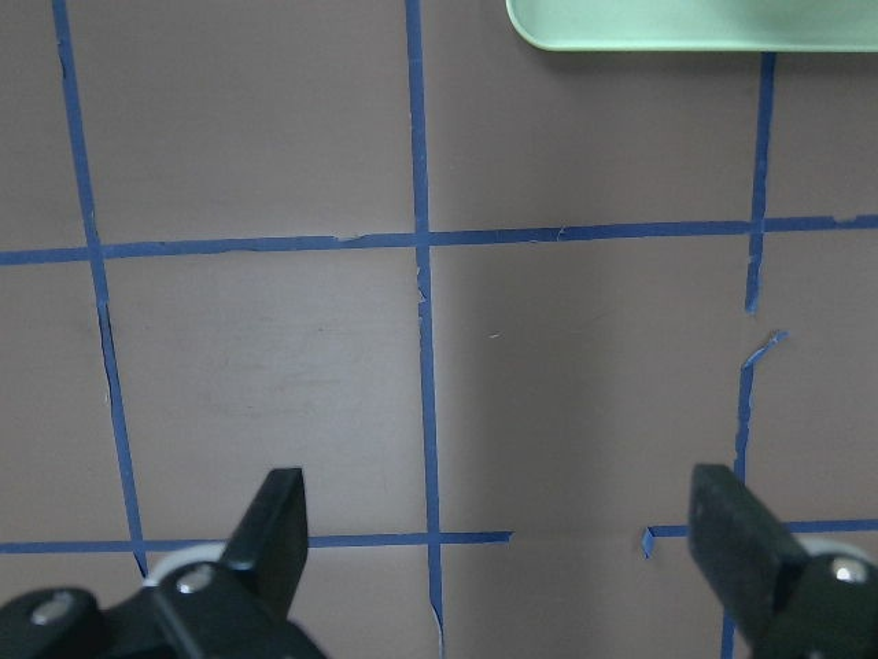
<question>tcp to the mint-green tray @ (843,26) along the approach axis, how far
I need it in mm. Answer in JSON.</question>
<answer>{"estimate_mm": 314}</answer>
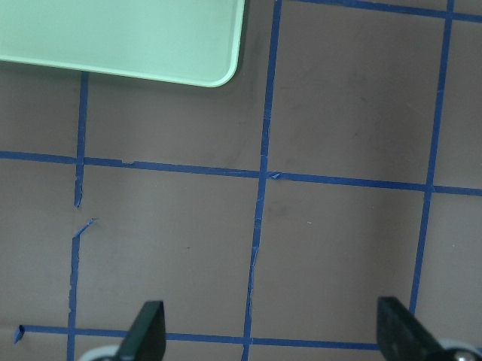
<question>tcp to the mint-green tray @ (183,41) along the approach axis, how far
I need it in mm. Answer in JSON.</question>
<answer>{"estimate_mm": 314}</answer>
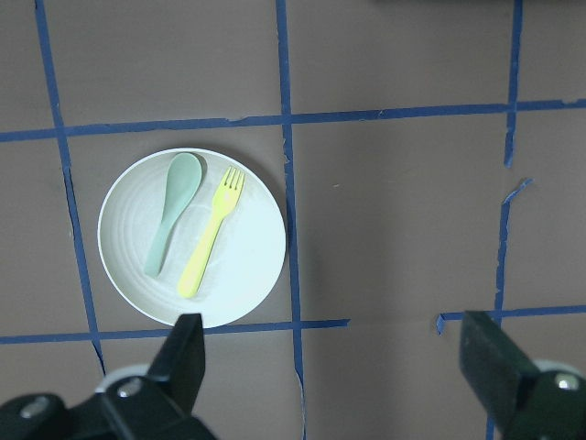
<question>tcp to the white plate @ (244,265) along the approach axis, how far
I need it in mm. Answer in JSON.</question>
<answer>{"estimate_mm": 314}</answer>
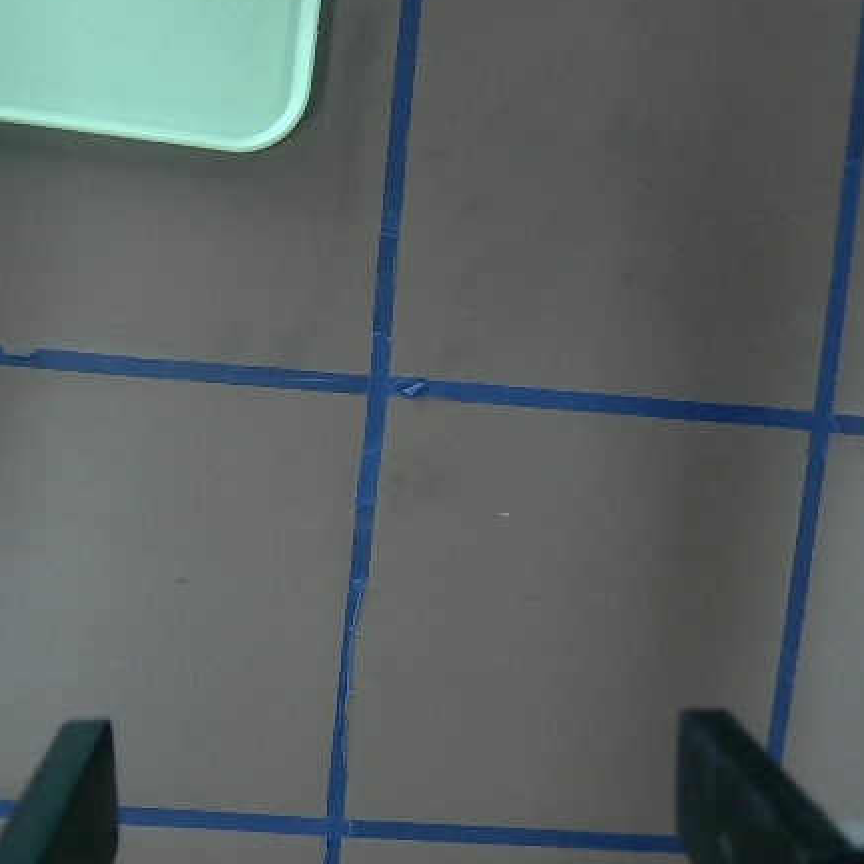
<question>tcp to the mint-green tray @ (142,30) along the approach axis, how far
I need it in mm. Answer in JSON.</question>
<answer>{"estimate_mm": 309}</answer>
